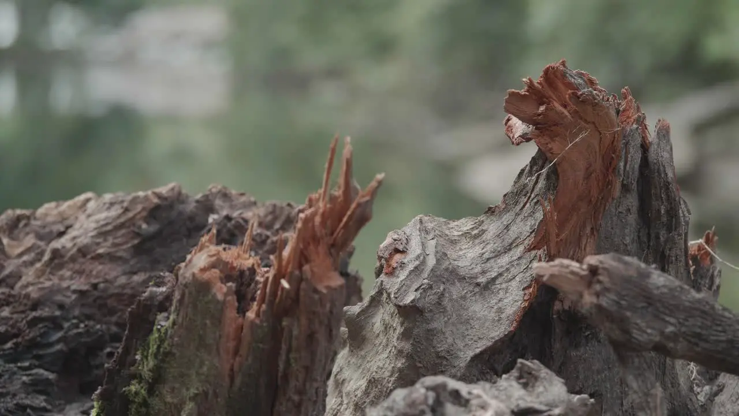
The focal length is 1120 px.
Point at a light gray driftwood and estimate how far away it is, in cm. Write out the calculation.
Position in the image: (489, 395)
Edges: (367, 413), (589, 397)
Apparent size = √((589 − 367)² + (413 − 397)²) = 223 px
Real size ≈ 15.3 cm
Distance = focal length × real size / apparent size = 1120 × 15.3 / 223 = 76.8 cm
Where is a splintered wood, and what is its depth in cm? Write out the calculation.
Position in the image: (572, 152)
Edges: (563, 60), (579, 260)
Apparent size = √((579 − 563)² + (260 − 60)²) = 201 px
Real size ≈ 16.7 cm
Distance = focal length × real size / apparent size = 1120 × 16.7 / 201 = 93.1 cm
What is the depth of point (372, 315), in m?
1.01
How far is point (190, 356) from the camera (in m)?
1.04
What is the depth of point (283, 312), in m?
1.09
